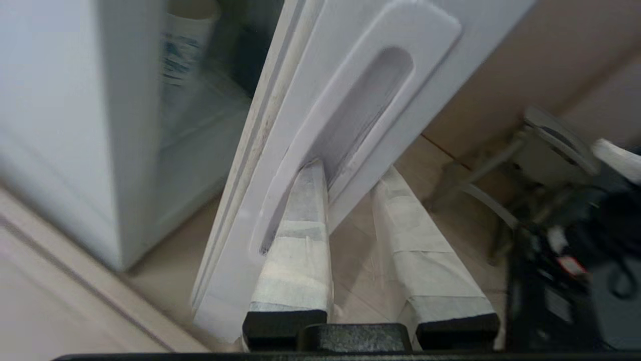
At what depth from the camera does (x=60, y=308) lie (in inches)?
10.34

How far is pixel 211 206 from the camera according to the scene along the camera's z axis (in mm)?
398

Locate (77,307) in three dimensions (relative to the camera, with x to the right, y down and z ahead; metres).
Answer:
(-0.204, 0.104, 0.270)

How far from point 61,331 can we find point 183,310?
0.09 metres

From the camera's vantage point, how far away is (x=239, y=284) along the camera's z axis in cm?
20.3

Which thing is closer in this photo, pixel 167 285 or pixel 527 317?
pixel 167 285

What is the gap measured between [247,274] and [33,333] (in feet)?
0.64

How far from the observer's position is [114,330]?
0.28 m

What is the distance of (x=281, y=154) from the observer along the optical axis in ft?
0.42

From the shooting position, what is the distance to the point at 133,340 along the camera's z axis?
0.921 feet

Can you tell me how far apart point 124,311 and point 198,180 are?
0.478 feet

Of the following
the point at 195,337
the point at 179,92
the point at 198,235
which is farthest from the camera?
the point at 179,92

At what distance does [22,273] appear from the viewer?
0.868ft

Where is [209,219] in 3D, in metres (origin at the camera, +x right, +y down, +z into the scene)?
(-0.132, 0.042, 0.385)

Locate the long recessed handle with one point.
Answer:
(350,115)

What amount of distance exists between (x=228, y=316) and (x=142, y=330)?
0.333 feet

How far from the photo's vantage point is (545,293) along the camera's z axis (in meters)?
0.46

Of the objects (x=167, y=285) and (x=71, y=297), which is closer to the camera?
(x=71, y=297)
